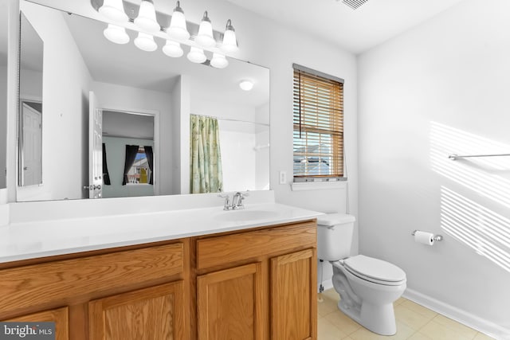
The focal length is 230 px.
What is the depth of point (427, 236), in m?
1.839
